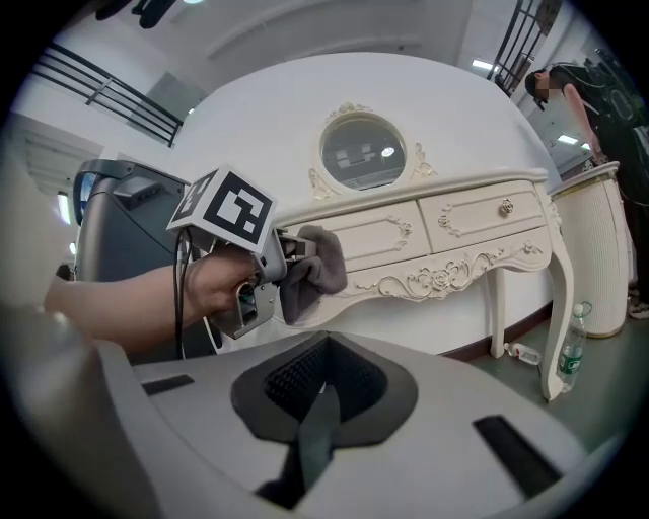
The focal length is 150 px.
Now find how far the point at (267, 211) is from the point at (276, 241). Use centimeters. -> A string stretched from the point at (276, 241) to the point at (267, 211) would measure 3.1 centimeters.
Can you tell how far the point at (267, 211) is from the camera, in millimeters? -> The depth of the point at (267, 211) is 139 millimeters.
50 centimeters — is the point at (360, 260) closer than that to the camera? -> Yes
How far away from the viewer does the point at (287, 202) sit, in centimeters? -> The point at (287, 202) lies at roughly 78.0 centimeters from the camera.
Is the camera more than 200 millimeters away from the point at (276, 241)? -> No
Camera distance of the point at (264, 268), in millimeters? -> In this image, the depth of the point at (264, 268) is roughly 136 millimeters.
